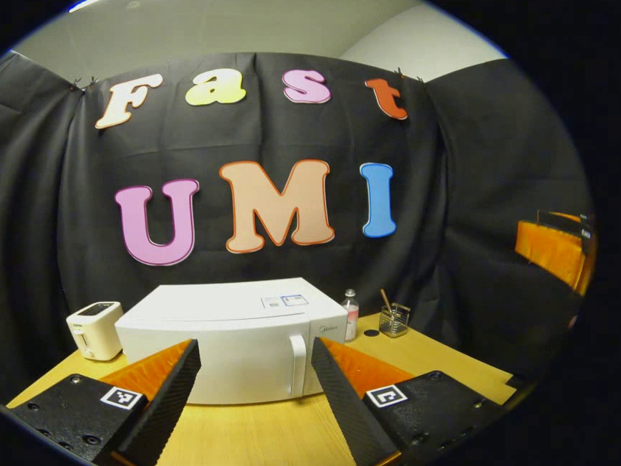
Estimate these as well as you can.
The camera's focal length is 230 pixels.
- Give me the range from the camera to the white microwave seen at 231,344.
- Close to 11.4 in.
- Give me the range from the camera to the toaster seen at 96,329.
- Close to 13.6 in.
- Give me the range from the camera to the point at 352,104.
- Close to 30.9 in.
